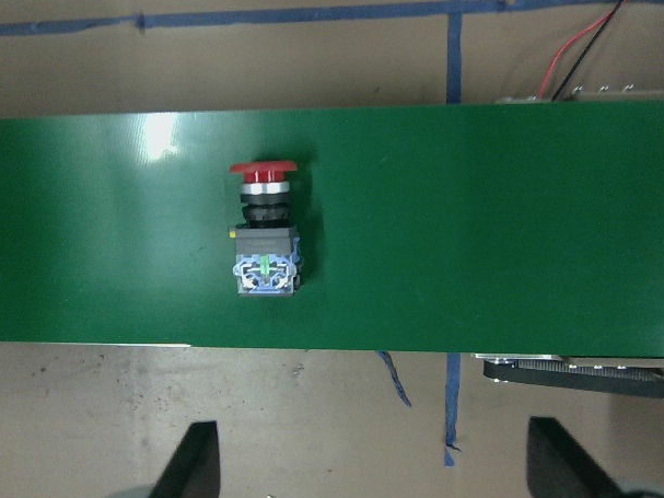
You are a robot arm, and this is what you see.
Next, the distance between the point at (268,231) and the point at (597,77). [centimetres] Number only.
25.8
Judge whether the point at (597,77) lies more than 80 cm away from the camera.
no
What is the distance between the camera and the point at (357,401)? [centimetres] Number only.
39.4
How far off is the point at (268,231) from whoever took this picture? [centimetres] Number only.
29.4
